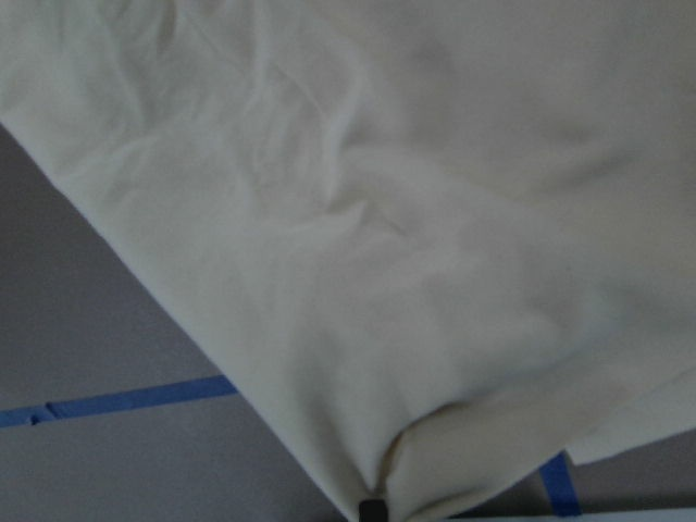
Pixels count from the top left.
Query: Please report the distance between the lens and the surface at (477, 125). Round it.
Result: 16 cm.
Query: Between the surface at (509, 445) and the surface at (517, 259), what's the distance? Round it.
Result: 6 cm.
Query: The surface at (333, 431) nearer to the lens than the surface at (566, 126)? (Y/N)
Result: N.
